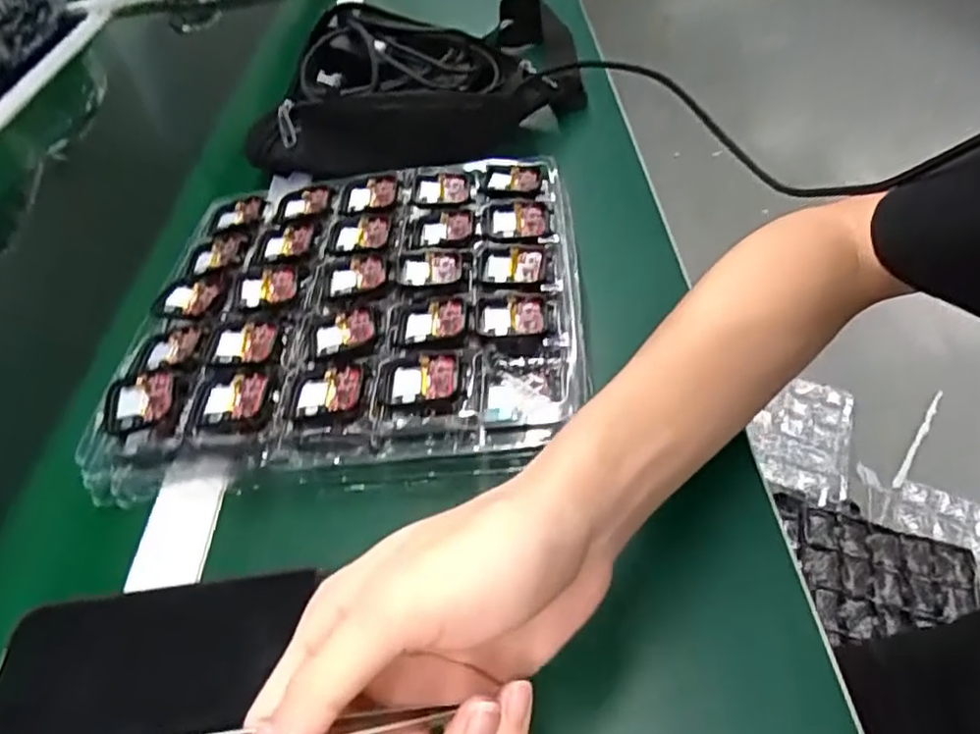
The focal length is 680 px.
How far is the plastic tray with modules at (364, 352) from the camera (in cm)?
45.8
